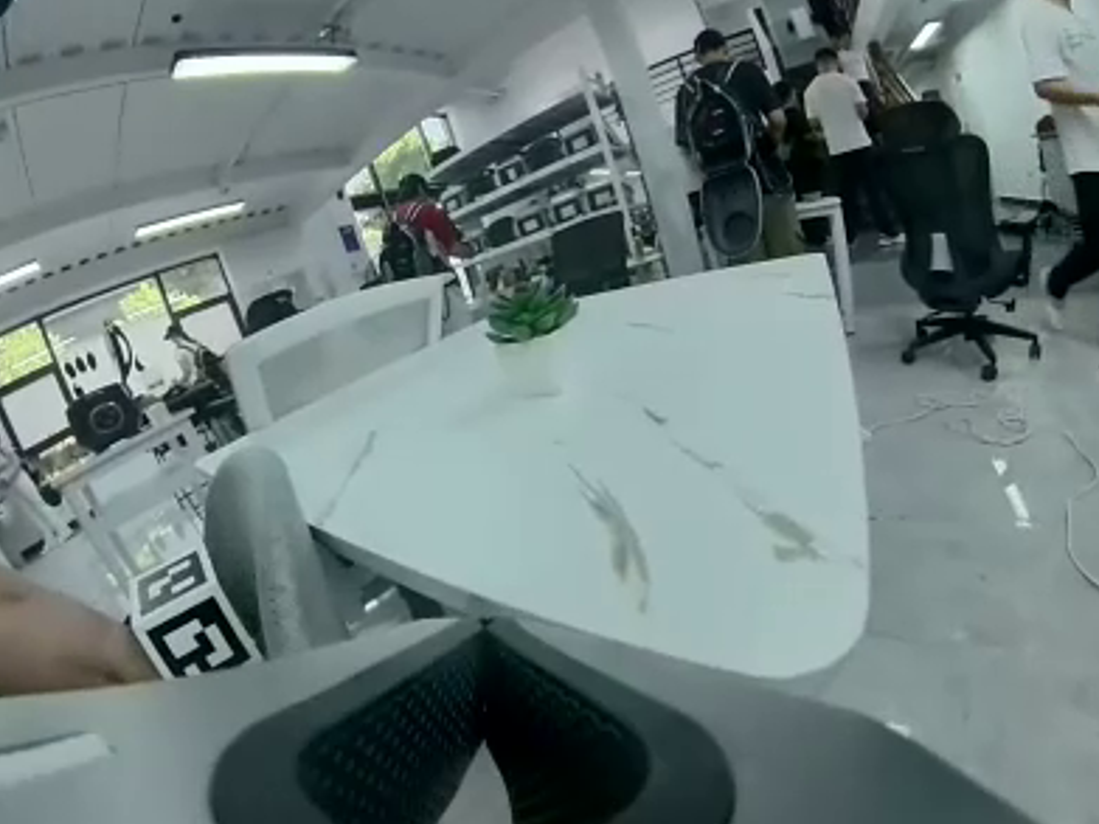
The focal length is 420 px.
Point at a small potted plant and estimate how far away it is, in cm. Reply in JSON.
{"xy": [529, 313], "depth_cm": 29.7}
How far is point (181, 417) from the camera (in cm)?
142.7
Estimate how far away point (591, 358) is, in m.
0.381
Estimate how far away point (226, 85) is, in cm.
237.3
